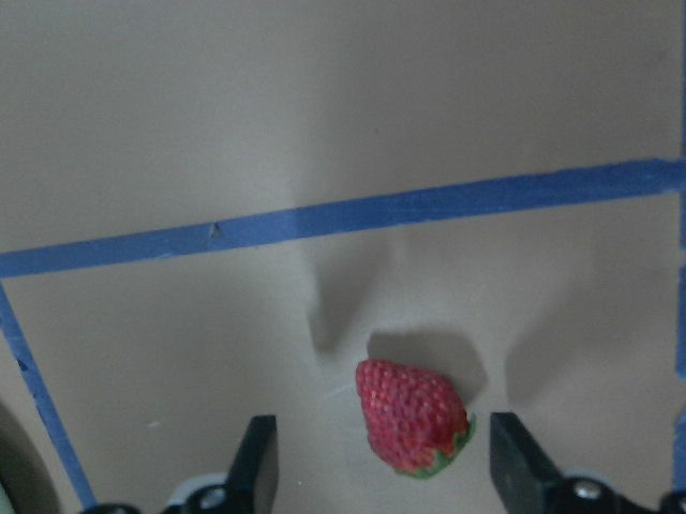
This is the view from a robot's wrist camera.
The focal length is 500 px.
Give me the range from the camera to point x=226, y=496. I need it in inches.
~4.2 in.
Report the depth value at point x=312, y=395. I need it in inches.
~7.0 in.
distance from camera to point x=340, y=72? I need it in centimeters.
~13.6 cm.
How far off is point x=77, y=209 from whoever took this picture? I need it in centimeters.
~17.1 cm.
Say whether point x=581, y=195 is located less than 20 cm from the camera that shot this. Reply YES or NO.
YES.
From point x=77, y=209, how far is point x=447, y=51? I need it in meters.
~0.131 m.
